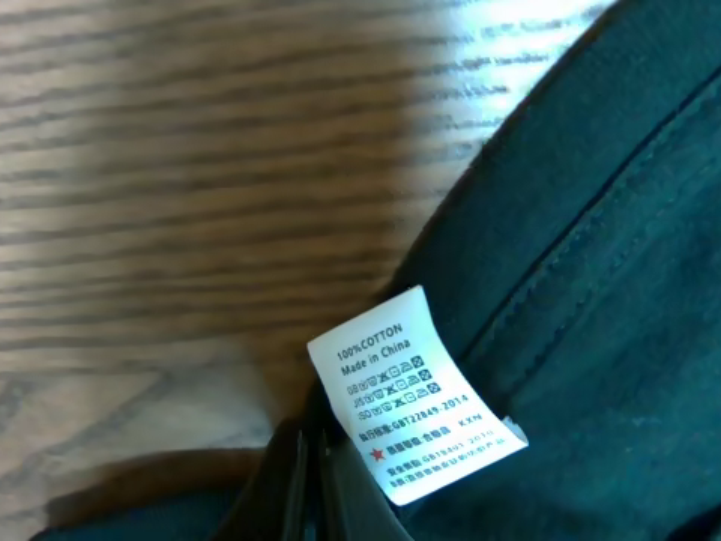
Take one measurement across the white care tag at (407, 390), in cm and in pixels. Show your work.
Physical size ≈ 3.5 cm
Edges: (360, 316), (462, 476)
Apparent size = √((462 − 360)² + (476 − 316)²) = 190 px
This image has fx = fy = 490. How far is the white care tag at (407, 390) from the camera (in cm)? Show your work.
Distance = focal length × physical size / apparent size = 490 × 3.5 / 190 = 9.0 cm
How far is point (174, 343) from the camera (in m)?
0.09
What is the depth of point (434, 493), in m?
0.10
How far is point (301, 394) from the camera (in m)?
0.10
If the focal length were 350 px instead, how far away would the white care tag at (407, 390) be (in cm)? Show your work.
Distance = focal length × physical size / apparent size = 350 × 3.5 / 190 = 6.4 cm
